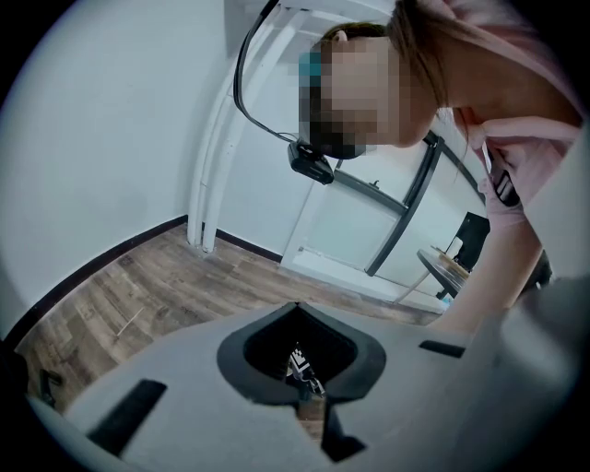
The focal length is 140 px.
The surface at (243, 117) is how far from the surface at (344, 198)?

My estimate is 102.4cm.

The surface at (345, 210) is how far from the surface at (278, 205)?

My estimate is 65.9cm.

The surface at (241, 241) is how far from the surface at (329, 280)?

My estimate is 86.5cm.

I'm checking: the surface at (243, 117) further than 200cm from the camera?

No

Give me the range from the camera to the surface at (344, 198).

Depth: 124.4cm.

